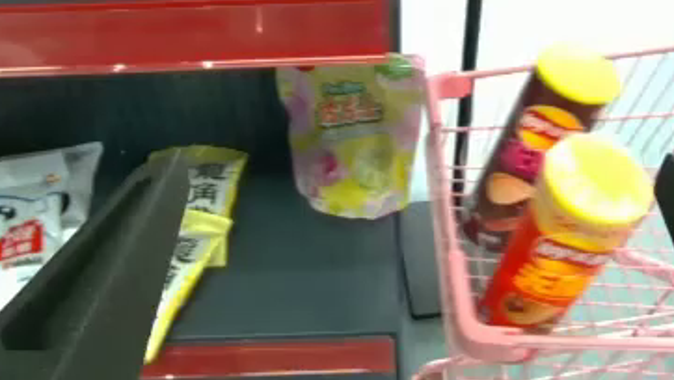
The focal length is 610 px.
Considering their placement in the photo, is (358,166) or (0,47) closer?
(0,47)

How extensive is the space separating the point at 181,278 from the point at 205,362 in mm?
96

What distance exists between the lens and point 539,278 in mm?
422

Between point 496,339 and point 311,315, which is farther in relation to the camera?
point 311,315

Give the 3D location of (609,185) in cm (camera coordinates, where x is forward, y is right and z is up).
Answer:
(37.0, 16.9, 0.2)

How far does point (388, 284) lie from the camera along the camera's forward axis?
0.70 metres

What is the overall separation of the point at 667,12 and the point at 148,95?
1842mm

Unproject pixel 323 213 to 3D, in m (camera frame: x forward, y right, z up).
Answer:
(0.768, -0.017, -0.031)

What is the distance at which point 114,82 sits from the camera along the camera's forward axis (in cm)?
77.3

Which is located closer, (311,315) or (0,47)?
(0,47)

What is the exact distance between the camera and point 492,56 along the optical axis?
1.88 meters

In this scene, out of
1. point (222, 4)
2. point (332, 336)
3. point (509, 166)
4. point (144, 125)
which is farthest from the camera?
point (144, 125)

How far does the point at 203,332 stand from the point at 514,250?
0.38m

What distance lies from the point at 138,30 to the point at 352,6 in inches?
4.87

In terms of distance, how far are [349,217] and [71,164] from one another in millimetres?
371

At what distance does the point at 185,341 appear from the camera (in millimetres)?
667

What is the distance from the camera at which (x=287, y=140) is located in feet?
2.71

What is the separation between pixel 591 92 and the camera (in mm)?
453

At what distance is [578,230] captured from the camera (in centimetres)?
37.5

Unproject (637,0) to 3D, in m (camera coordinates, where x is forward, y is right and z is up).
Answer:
(2.023, 1.023, 0.642)

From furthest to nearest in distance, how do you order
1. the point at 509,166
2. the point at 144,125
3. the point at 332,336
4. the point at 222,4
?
the point at 144,125 > the point at 332,336 > the point at 509,166 > the point at 222,4

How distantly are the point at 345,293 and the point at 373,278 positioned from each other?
0.04 metres

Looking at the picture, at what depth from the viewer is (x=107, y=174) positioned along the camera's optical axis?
83.5cm
